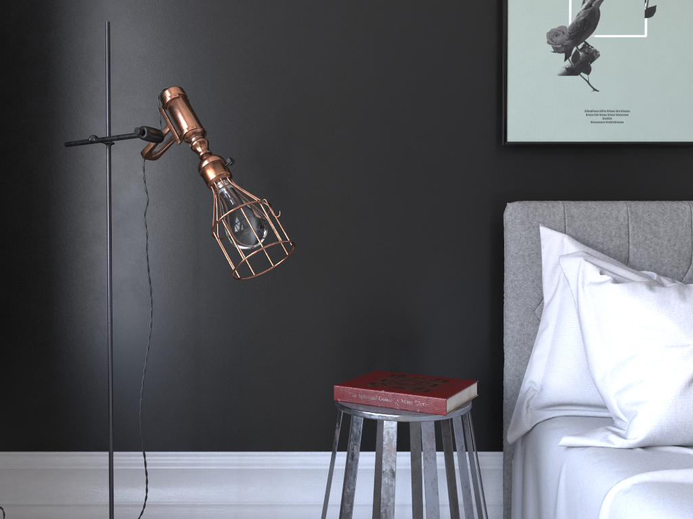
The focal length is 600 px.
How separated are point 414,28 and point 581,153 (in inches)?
31.9

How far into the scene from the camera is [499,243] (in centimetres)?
234

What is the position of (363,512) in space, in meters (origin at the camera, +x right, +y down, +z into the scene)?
(0.07, 0.94, 2.33)

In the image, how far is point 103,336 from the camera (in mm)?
2349

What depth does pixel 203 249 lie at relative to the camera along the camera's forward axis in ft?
7.69

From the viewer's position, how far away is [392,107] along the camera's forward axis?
233 cm

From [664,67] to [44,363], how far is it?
2649 mm

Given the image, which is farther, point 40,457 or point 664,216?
point 40,457

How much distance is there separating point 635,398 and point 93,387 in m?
1.92

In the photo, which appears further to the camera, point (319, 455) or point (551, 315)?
point (319, 455)

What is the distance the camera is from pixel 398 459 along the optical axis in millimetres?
2348

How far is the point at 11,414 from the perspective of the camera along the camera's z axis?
2.36 m

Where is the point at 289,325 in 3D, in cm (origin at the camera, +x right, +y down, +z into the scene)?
(-22, 21, 235)

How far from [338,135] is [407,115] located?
0.92ft

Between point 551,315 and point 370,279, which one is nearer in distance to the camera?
point 551,315

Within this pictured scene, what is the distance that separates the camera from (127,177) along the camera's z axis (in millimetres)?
2336

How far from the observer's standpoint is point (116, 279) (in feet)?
7.69

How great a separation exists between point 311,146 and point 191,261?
648 millimetres

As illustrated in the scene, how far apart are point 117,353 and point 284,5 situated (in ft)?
4.94

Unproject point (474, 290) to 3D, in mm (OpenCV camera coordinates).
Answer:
(501, 76, 2346)

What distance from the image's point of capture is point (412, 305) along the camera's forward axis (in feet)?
7.70
